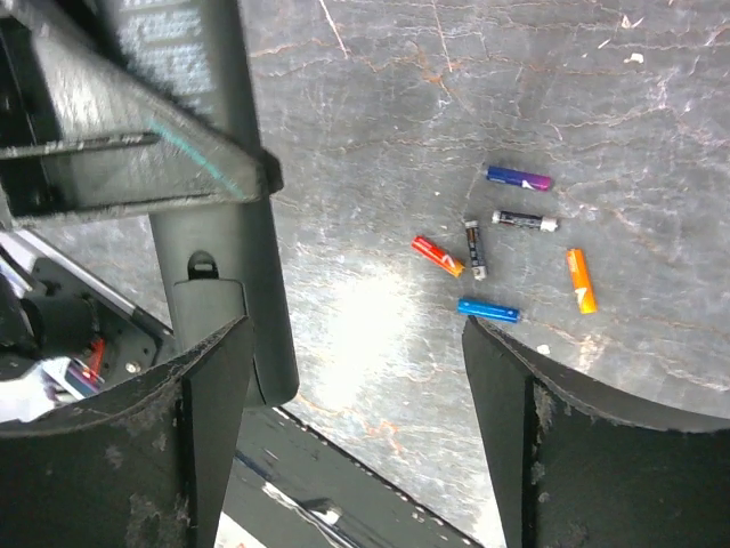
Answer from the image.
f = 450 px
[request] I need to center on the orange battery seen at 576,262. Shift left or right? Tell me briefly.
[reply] Right, no doubt.
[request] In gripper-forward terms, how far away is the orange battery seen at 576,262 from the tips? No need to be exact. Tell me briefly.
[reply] About 112 mm along the axis.
